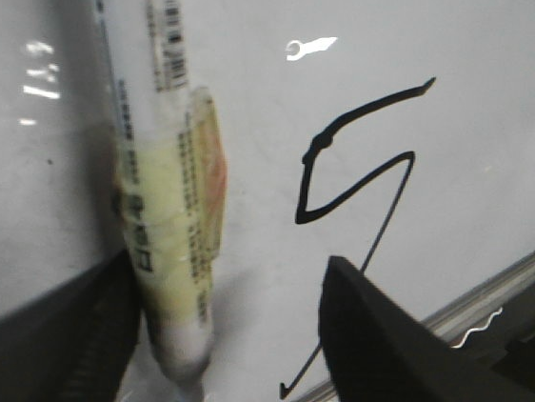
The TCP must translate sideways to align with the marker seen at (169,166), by 1.1 cm left.
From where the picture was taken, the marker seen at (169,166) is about 8.6 cm away.
